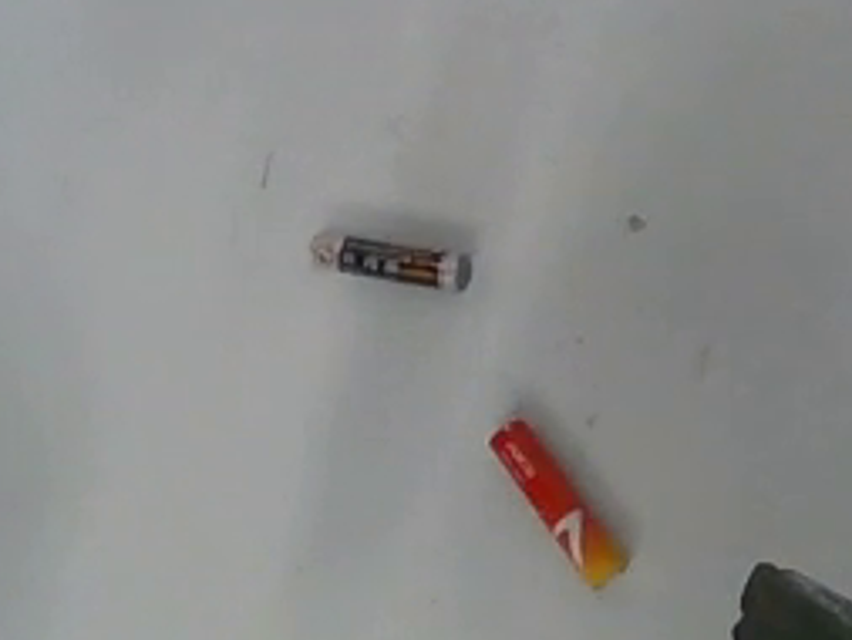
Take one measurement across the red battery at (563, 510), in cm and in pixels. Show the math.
Physical span ≈ 4.2 cm
Edge pixels: (503, 430), (612, 575)
Span in pixels = √((612 − 503)² + (575 − 430)²) = 181 px
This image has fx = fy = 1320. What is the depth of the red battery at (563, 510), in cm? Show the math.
Depth = focal length × physical span / span in pixels = 1320 × 4.2 / 181 = 30.6 cm
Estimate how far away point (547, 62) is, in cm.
31.9
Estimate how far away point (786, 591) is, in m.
0.135
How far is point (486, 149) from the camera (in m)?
0.326
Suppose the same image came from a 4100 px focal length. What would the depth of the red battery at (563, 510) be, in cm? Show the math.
Depth = focal length × physical span / span in pixels = 4100 × 4.2 / 181 = 95.1 cm
